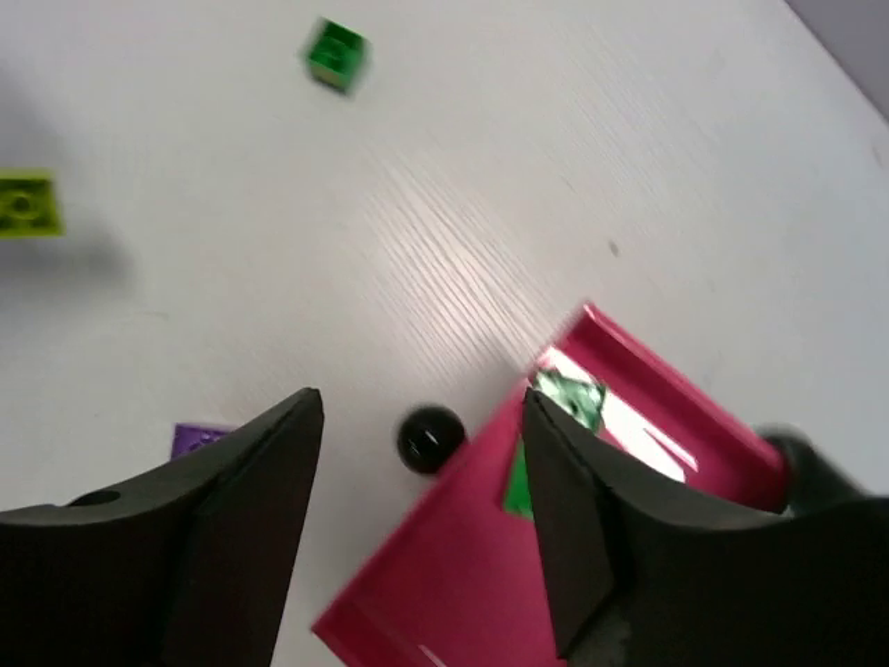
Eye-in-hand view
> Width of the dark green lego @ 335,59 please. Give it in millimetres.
Roughly 36 millimetres.
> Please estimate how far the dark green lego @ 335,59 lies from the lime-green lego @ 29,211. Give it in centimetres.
Roughly 20.6 centimetres.
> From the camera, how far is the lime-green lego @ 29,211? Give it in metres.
Roughly 0.273 metres.
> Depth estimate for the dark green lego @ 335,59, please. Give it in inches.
Roughly 14.3 inches from the viewpoint.
